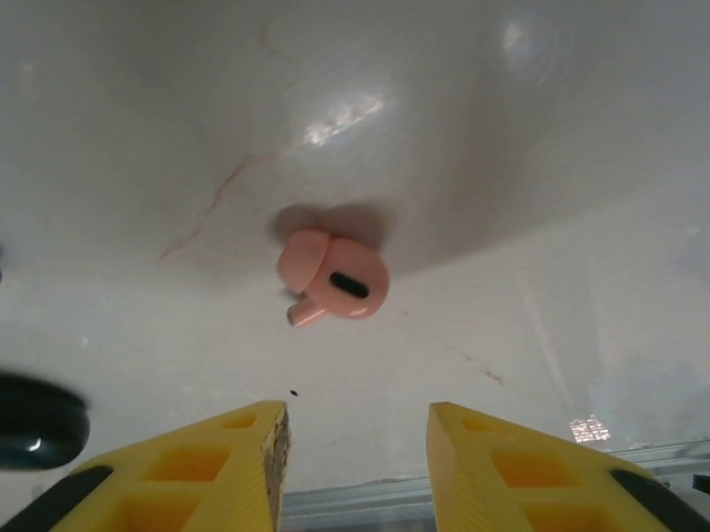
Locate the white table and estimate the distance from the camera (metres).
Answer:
(534, 133), 0.071 metres

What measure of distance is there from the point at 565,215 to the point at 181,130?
7.3 cm

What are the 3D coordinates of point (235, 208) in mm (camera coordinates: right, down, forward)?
(-22, -11, 83)

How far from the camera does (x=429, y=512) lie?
33.9cm

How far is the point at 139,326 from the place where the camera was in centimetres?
11.7

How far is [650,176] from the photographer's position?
0.079 meters

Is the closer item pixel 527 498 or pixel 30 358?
pixel 527 498

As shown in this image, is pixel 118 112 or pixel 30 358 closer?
pixel 118 112

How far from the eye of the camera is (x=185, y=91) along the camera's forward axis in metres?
0.064

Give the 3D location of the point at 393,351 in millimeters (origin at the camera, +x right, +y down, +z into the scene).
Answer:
(12, 26, 131)

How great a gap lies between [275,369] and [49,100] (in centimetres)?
9.7

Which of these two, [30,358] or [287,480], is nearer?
[30,358]

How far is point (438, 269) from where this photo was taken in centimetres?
10.0

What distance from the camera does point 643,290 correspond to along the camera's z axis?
10.8 centimetres

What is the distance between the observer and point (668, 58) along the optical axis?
0.203ft

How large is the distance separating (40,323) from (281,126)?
0.302 feet

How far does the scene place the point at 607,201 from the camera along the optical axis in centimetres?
8.4
